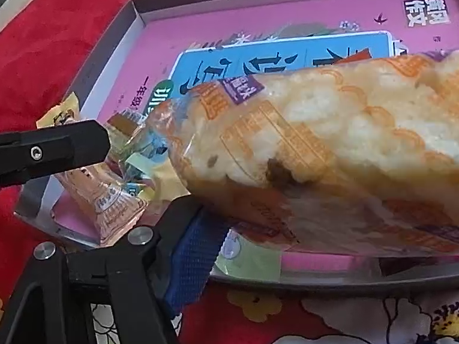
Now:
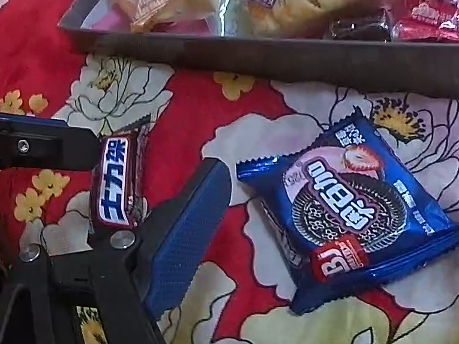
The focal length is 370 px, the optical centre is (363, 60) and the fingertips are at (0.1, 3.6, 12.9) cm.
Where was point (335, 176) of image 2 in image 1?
out of view
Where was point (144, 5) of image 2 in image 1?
[110, 222]
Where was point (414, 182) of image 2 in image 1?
out of view
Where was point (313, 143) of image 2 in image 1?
out of view
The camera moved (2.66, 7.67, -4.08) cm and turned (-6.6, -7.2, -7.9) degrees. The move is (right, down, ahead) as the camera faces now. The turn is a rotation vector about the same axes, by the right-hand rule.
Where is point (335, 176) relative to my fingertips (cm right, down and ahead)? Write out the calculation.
Match in image 1: out of view, so can't triangulate
Depth ≈ 13.9 cm
Right of the camera ≈ -1.1 cm
Down from the camera ≈ 4.5 cm
Offset = (right, down, depth) − fingertips = (-1.1, 4.5, 13.9) − (0.1, 3.6, 12.9) = (-1.2, 0.9, 1.0) cm
Is that point where the fingertips would close? maybe
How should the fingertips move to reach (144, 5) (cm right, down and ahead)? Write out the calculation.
Match in image 1: (110, 222)
Lens distortion: too large to triangulate
Depth ≈ 18.9 cm
Right of the camera ≈ -13.0 cm
Down from the camera ≈ -3.2 cm
Offset = (right, down, depth) − fingertips = (-13.0, -3.2, 18.9) − (0.1, 3.6, 12.9) = (-13.1, -6.8, 6.0) cm
Is that point where the fingertips would close? no
